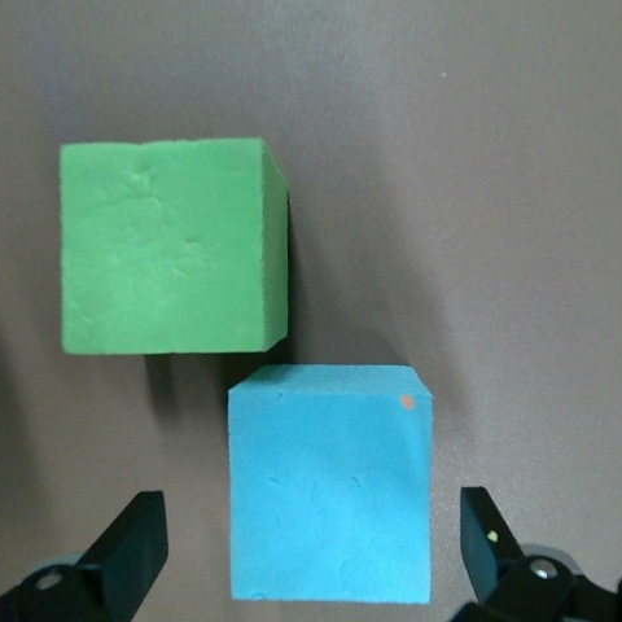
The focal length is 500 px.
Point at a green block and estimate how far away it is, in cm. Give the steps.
Pixel: (172, 245)
Edge pixels: (172, 141), (175, 352)
Apparent size = sqrt((175 - 172)**2 + (352 - 141)**2) = 211 px
Actual size ~ 6.0 cm
Distance = focal length * actual size / apparent size = 500 * 6.0 / 211 = 14.2 cm
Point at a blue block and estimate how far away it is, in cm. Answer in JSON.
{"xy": [331, 482], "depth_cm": 14.2}
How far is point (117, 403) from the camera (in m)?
0.200
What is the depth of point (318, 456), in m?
0.142
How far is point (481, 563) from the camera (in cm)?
12.6
